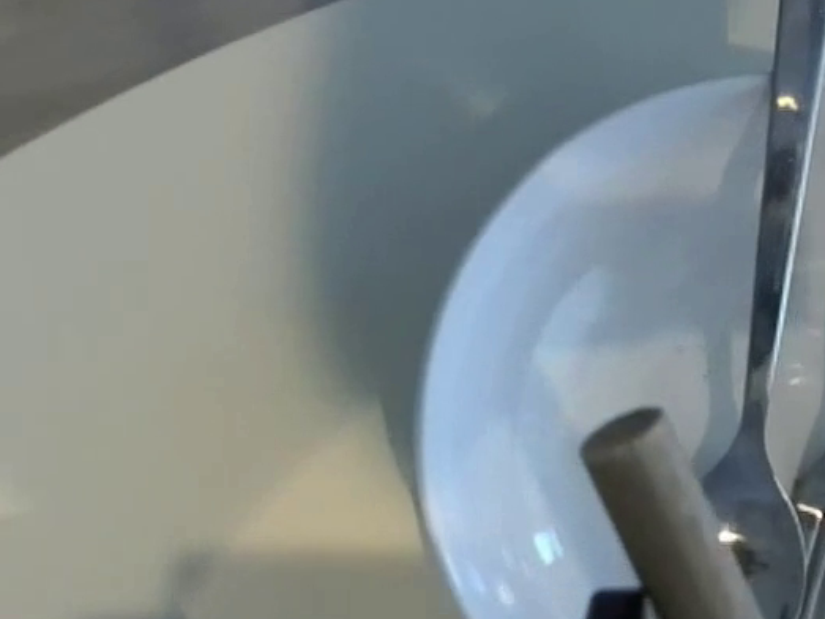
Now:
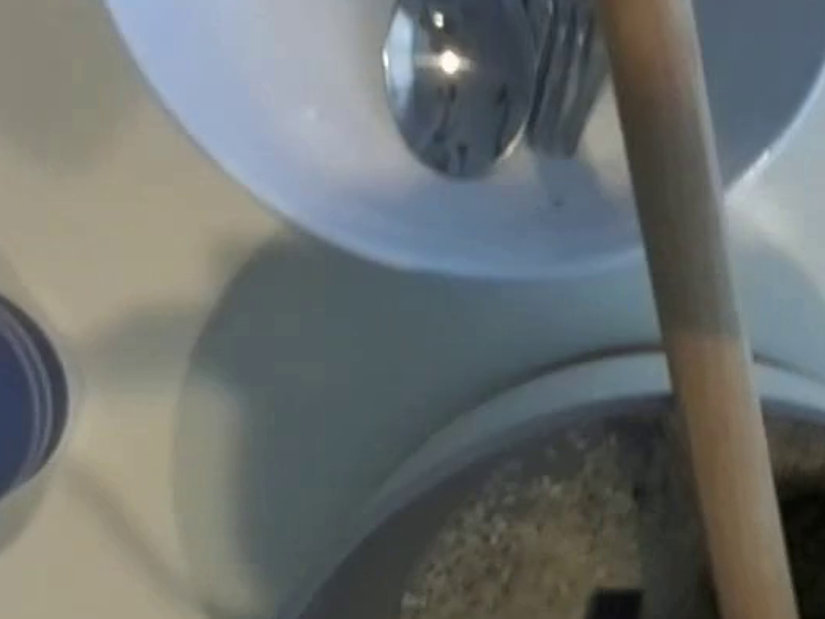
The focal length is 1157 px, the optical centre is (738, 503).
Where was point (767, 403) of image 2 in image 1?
out of view
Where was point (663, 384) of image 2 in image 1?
out of view
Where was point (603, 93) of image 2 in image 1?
out of view
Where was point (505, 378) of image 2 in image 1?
out of view
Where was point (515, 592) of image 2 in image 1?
out of view
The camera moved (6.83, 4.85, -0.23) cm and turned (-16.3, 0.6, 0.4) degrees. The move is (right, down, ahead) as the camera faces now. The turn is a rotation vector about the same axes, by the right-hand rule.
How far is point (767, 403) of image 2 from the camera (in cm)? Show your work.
In image 1: out of view, so can't triangulate
Depth ≈ 23.6 cm
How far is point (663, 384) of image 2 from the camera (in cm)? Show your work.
In image 1: out of view, so can't triangulate
Depth ≈ 24.2 cm
